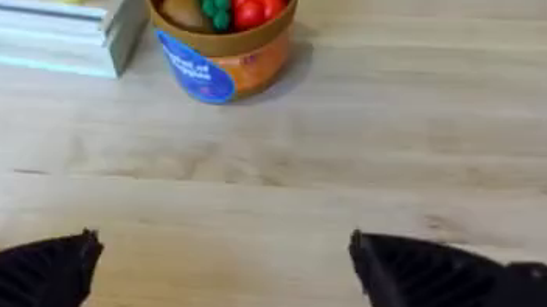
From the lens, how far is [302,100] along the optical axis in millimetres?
573

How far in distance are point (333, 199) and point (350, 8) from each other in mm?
254

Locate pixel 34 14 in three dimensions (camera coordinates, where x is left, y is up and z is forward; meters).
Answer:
(0.247, 0.144, 0.576)

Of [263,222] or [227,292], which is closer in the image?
[227,292]

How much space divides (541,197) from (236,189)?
0.860 feet

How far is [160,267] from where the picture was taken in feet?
1.511

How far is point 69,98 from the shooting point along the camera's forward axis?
570 millimetres

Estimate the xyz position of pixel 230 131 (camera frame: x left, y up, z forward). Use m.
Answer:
(0.042, 0.022, 0.548)

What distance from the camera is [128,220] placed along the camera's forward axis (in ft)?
1.593

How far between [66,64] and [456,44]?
408 millimetres

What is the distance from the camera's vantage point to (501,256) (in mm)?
475

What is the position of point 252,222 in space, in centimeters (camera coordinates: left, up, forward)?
(1.9, -6.0, 48.9)

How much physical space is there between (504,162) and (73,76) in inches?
16.92

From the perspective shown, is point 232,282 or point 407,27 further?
point 407,27

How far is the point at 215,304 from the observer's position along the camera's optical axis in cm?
44.4

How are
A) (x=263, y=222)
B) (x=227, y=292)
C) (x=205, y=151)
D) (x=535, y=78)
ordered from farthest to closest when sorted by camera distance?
(x=535, y=78) > (x=205, y=151) > (x=263, y=222) > (x=227, y=292)

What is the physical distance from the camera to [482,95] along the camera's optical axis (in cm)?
58.0

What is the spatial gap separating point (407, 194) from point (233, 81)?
18.7 centimetres

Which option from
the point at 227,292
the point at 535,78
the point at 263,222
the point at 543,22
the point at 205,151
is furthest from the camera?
the point at 543,22

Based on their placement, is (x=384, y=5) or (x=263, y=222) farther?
(x=384, y=5)

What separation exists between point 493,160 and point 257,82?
0.742 ft

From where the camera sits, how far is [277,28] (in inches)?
19.71

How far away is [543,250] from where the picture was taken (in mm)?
480
